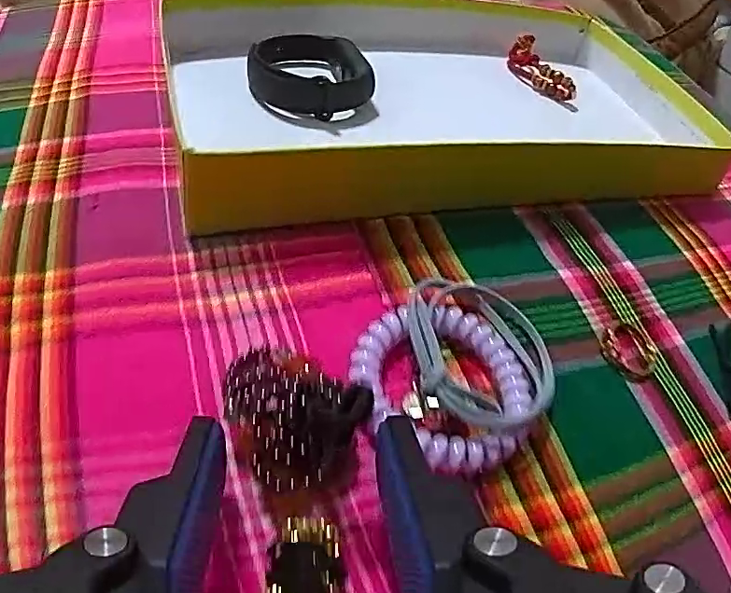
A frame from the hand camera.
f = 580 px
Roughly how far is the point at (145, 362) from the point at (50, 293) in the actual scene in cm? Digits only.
4
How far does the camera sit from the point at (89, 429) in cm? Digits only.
13
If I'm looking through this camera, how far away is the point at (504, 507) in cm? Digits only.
14
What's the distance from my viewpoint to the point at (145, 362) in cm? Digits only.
15
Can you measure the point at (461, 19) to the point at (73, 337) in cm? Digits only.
28
